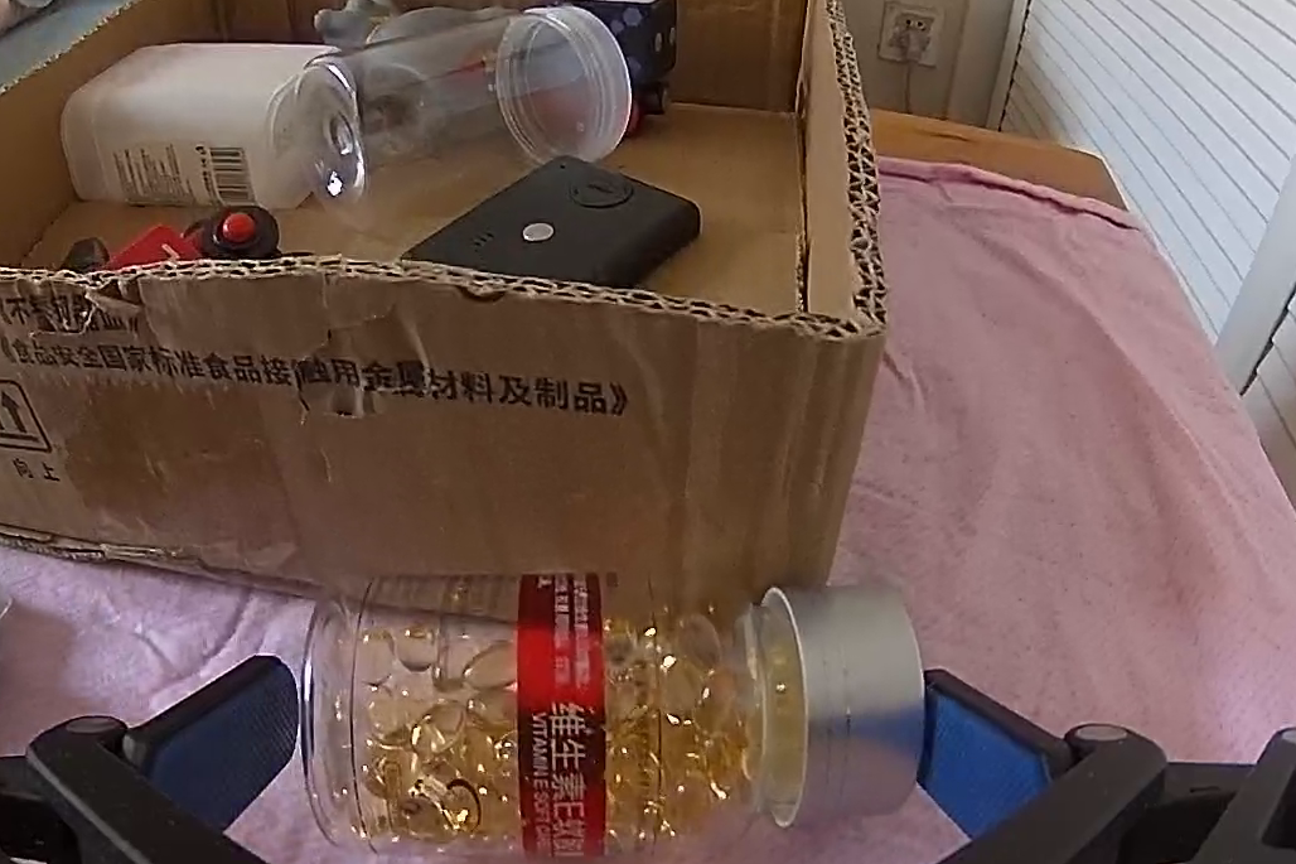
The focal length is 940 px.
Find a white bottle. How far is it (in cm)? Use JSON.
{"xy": [182, 121], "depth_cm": 25.7}
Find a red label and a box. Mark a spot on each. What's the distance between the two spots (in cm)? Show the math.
Red label: pixel (560, 656), depth ≈ 13.5 cm
Box: pixel (335, 411), depth ≈ 15.0 cm
Difference in the image plane ≈ 5.2 cm
Depth difference = 15.0 - 13.5 = 1.5 cm
Straight-line distance = √(difference in the image plane² + depth difference²) = √(5.2² + 1.5²) = 5.4 cm
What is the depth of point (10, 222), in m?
0.25
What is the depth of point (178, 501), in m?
0.17
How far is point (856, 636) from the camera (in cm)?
13.9
